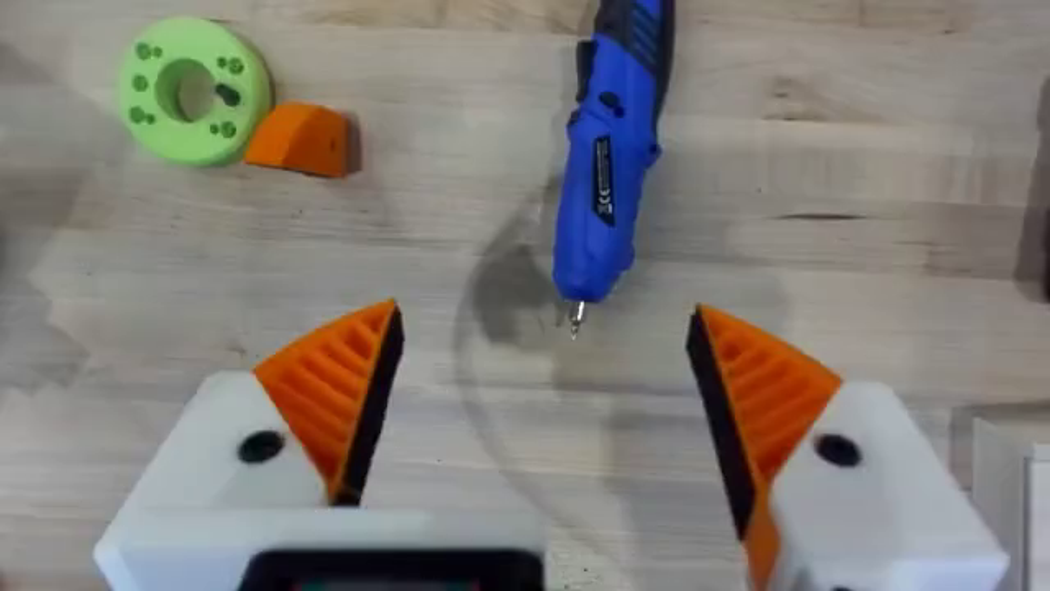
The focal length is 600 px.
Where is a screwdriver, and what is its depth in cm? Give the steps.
Position in the image: (625, 56)
Opposite edges: (568, 163), (645, 172)
Size in the image = √((645 − 568)² + (172 − 163)²) = 78 px
Real size ≈ 4.5 cm
Depth = focal length × real size ÷ size in the image = 600 × 4.5 ÷ 78 = 34.6 cm
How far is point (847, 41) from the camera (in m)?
0.37
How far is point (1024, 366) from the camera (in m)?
0.38
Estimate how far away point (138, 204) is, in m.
0.39
